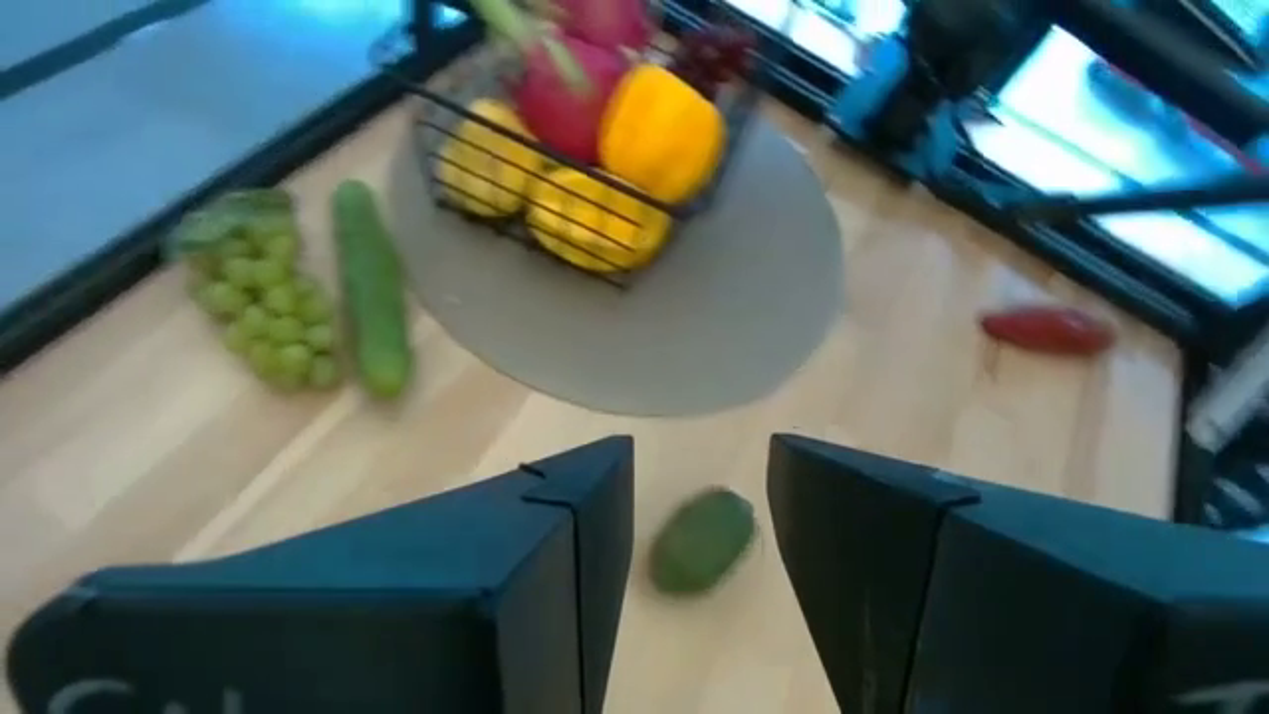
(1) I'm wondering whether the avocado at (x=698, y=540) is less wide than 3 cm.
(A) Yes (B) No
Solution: B
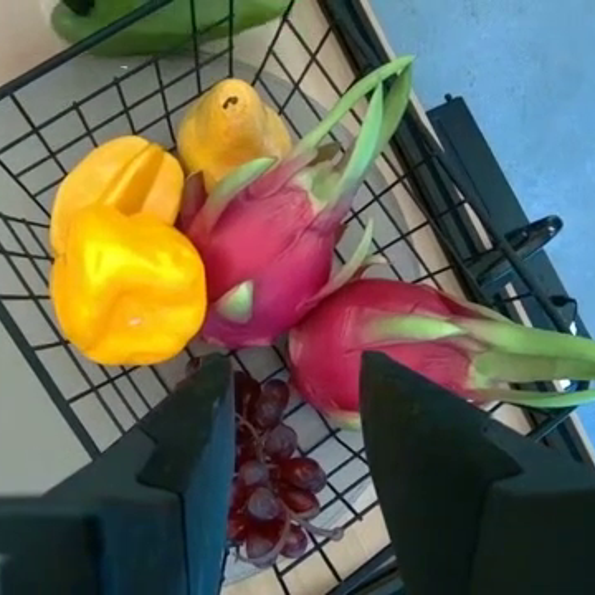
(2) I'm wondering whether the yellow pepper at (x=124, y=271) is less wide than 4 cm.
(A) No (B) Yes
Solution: A
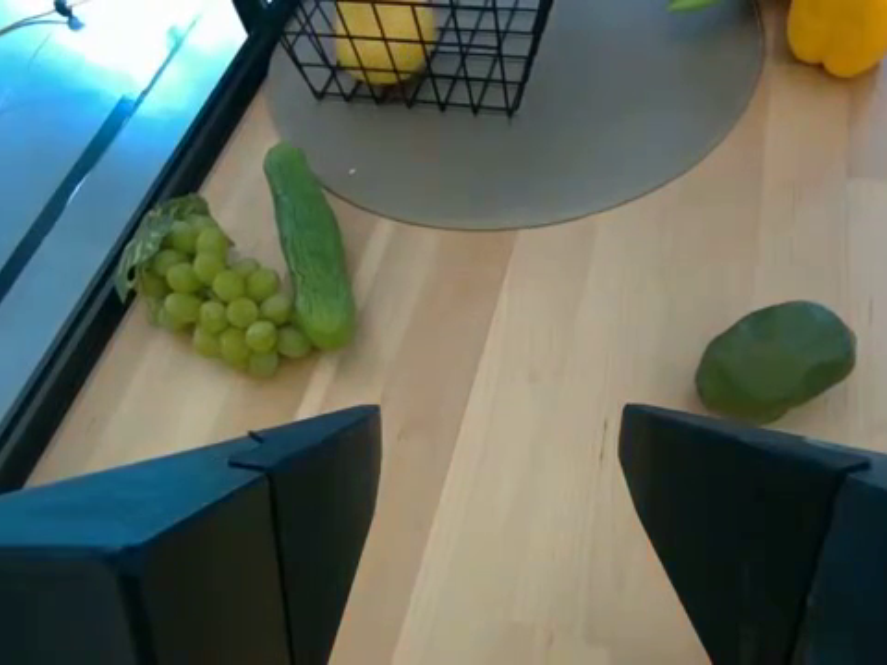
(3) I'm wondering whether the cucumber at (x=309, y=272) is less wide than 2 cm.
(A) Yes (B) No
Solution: B
